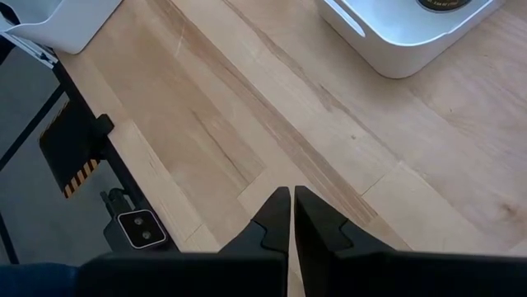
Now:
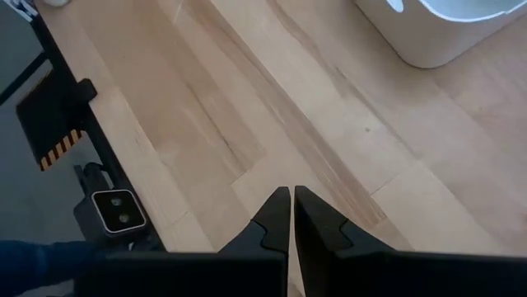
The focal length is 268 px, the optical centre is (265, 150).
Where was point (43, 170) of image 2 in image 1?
[67, 197]
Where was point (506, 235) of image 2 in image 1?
[485, 222]
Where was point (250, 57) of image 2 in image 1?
[244, 82]
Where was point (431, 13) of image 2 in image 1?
[386, 42]
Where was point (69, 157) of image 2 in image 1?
[90, 182]
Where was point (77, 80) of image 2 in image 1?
[96, 116]
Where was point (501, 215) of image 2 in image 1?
[479, 204]
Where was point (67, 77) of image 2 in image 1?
[87, 114]
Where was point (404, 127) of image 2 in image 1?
[385, 132]
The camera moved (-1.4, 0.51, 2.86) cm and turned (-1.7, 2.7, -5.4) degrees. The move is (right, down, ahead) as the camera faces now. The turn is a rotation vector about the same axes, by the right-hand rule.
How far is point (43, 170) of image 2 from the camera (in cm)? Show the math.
In image 1: (67, 197)
Lens distortion: small
With the camera's turn undone = (67, 197) rotated by (1.7, -2.7, 5.4) degrees = (44, 170)
Disparity in x = 44 - 43 = 1 px, too small to triangulate
Estimated depth ~ 145.4 cm
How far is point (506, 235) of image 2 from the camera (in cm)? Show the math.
In image 1: (485, 222)
Lens distortion: small
With the camera's turn undone = (485, 222) rotated by (1.7, -2.7, 5.4) degrees = (456, 230)
Disparity in x = 456 - 506 = -50 px
Pixels from centre = 456 - 265 = 191 px
Depth = (focal length * move right - pixels from centre * move ahead) / disparity = (268 * (-1.4) - 191 * 2.86) / (-50) = (-375.2 - 546.26) / (-50) = -921.46 / (-50) = 18.4 cm
